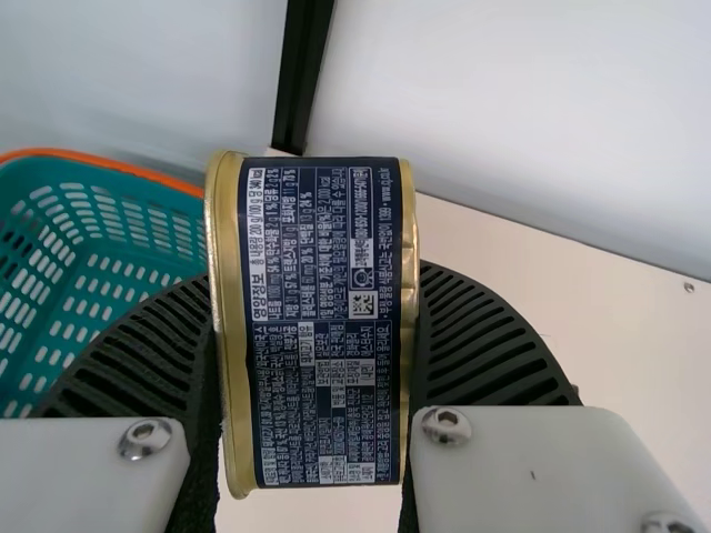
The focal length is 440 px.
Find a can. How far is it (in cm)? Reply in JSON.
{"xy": [314, 258], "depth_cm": 9.8}
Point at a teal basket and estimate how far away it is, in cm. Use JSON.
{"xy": [94, 238], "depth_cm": 64.1}
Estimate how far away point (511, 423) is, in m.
0.067
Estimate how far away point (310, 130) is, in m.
0.570
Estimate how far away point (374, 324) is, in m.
0.102
